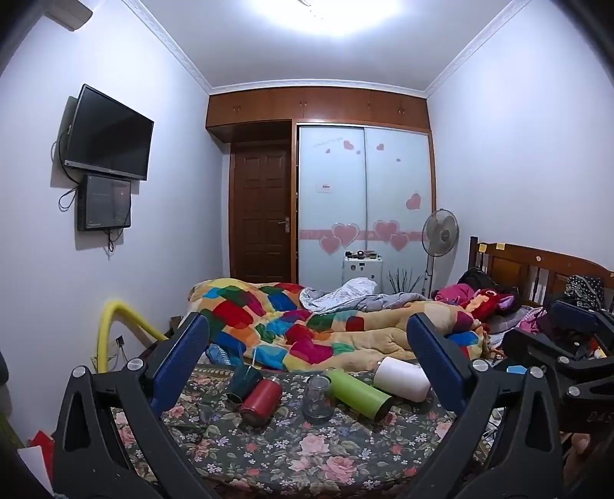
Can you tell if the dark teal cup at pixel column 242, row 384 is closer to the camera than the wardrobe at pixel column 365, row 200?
Yes.
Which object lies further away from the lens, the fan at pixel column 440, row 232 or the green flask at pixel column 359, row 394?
fan
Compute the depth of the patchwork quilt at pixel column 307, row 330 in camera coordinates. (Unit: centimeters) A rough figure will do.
92
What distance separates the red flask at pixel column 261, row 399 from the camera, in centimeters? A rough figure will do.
42
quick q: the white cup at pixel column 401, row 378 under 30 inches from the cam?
Yes.
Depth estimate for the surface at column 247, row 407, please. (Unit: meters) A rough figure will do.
0.39
